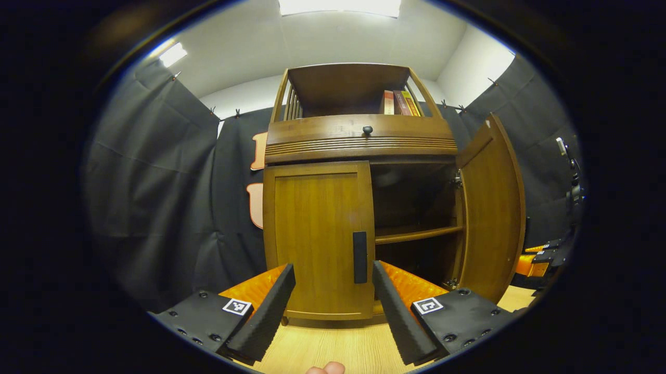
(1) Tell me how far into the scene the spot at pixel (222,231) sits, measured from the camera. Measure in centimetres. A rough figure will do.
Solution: 86 centimetres
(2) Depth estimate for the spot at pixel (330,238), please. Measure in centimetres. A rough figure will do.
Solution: 38 centimetres
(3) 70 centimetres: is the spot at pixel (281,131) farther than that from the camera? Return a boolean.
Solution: false
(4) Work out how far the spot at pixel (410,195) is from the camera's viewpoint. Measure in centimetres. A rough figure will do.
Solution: 74 centimetres
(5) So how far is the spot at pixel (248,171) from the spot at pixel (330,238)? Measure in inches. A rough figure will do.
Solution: 34 inches
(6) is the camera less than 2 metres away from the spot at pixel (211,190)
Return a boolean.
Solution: true
